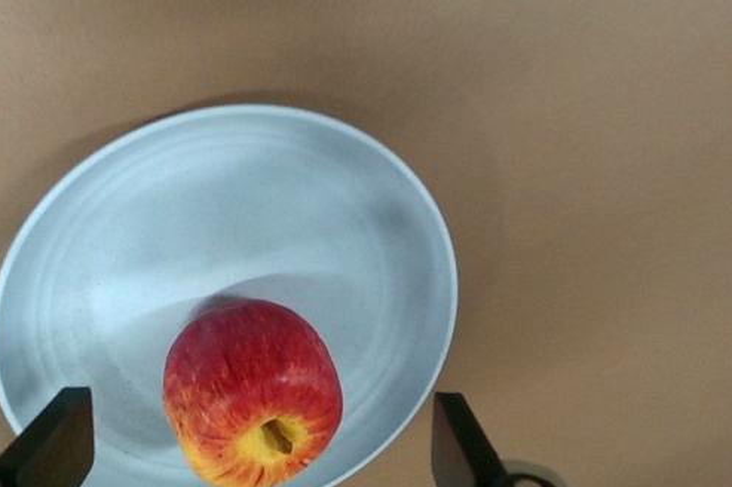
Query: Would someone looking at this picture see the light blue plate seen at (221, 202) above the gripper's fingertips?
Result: yes
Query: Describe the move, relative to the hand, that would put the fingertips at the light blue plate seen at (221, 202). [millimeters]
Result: left by 23 millimeters; up by 57 millimeters; forward by 85 millimeters
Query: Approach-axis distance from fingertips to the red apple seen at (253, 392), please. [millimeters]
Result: approximately 43 millimeters
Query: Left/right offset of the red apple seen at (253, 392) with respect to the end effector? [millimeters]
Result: left by 7 millimeters
